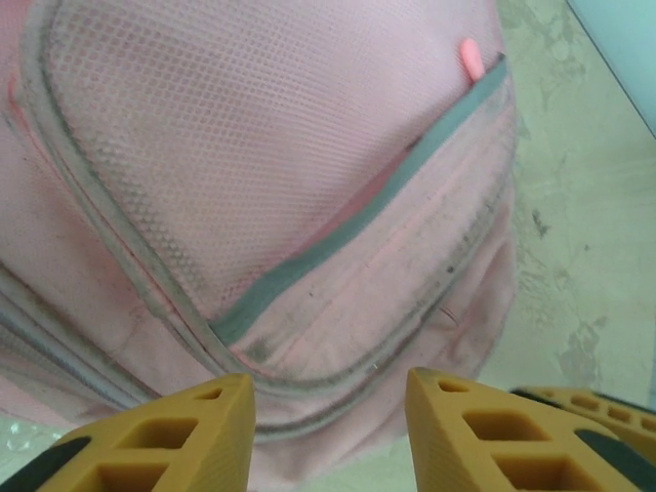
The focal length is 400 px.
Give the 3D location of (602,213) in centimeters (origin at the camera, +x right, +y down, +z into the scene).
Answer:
(32.9, -3.5, 46.8)

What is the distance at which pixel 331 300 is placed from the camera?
13.9 centimetres

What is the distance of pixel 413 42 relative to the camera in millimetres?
161

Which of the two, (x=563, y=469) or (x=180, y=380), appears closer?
(x=563, y=469)

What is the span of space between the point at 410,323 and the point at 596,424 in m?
0.10

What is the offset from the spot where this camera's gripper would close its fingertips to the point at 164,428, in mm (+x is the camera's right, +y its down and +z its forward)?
(-30, 0, -21)

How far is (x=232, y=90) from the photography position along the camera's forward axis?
115 millimetres

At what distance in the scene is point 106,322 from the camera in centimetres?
10.8

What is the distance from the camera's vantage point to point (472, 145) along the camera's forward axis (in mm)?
182

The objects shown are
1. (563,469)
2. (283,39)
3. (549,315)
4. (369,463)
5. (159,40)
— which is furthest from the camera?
(549,315)

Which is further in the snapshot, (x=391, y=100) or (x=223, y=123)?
(x=391, y=100)

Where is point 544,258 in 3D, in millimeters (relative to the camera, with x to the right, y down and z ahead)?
(215, 15, 386)

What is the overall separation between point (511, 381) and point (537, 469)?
1.055 feet

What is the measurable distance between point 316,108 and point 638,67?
676 millimetres

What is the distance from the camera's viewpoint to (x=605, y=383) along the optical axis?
444 mm

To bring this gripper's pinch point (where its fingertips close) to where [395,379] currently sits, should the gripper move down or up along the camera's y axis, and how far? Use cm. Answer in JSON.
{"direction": "down", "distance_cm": 2.6}

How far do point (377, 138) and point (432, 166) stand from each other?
0.03m

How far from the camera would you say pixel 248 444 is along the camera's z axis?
0.293ft

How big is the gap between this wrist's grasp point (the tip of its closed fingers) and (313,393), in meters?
0.05

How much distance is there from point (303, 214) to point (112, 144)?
0.06 m

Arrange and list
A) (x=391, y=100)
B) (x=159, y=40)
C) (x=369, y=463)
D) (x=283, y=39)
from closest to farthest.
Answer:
(x=159, y=40), (x=283, y=39), (x=391, y=100), (x=369, y=463)

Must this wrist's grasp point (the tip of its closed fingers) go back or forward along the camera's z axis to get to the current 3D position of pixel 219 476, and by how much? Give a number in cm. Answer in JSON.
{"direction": "back", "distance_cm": 2.5}

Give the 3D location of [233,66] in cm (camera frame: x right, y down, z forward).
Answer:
(-2.6, -5.2, 11.6)

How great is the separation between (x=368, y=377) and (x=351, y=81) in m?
0.12

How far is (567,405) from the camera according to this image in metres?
0.17

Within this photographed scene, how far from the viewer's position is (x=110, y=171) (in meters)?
0.10

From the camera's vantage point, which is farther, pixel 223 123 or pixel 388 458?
pixel 388 458
